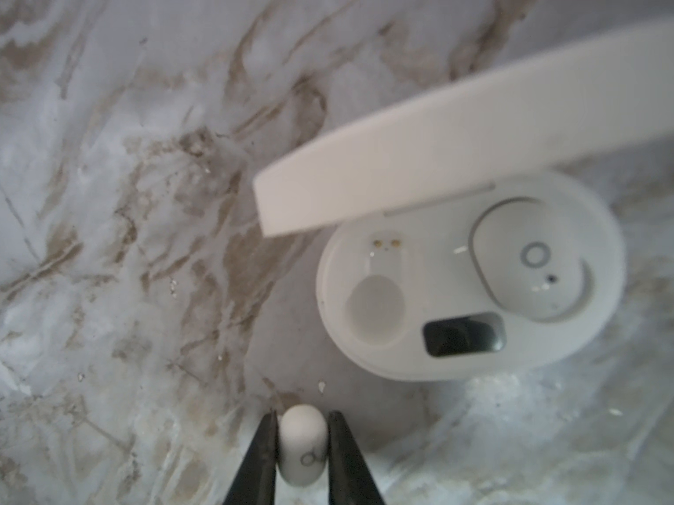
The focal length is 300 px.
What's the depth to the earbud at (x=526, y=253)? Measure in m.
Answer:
0.052 metres
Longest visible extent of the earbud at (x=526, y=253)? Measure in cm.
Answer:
2.2 centimetres
